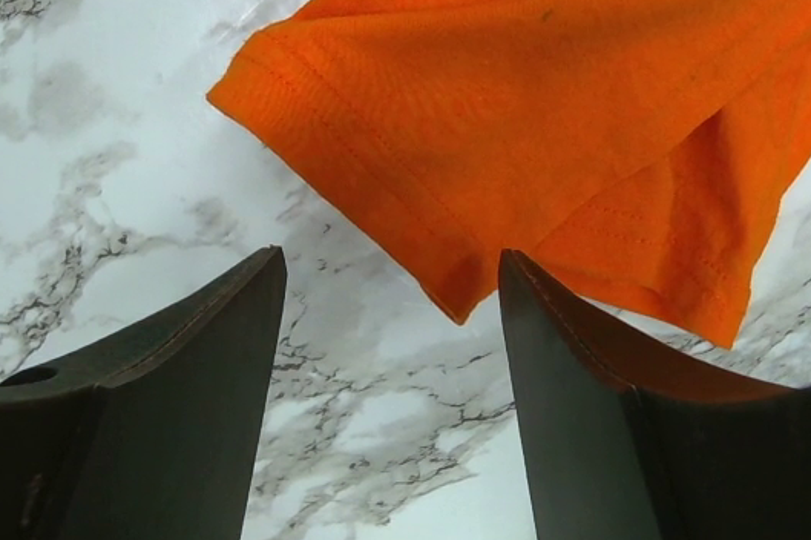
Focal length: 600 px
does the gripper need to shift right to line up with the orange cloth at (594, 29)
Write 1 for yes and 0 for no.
1
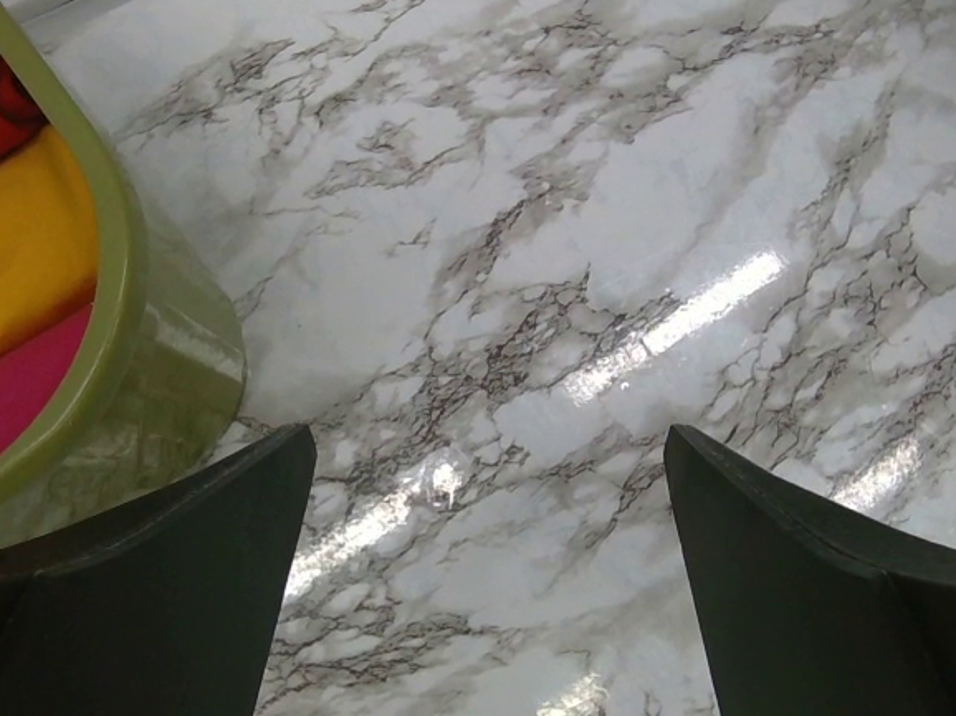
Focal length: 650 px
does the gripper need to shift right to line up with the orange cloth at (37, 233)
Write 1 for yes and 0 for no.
0
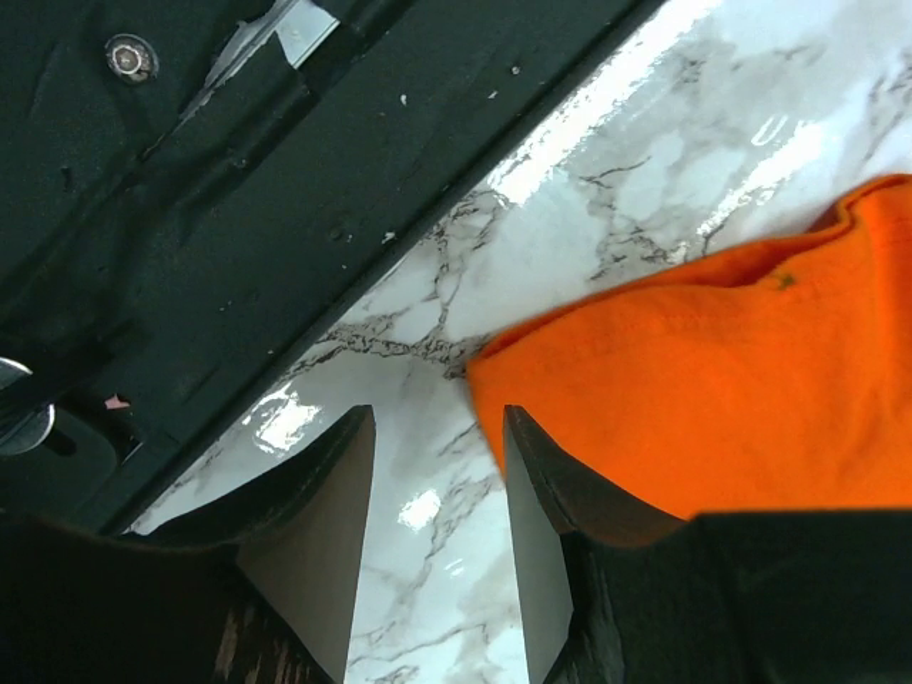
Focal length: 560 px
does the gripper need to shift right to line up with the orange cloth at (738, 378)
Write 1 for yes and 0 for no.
1
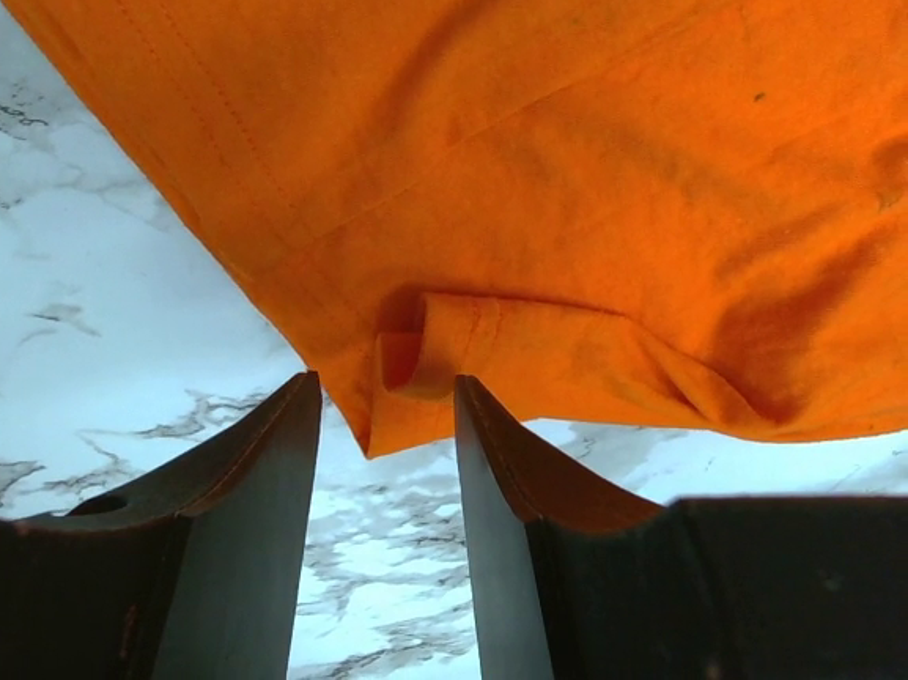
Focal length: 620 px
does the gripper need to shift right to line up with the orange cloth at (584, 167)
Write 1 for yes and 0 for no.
1
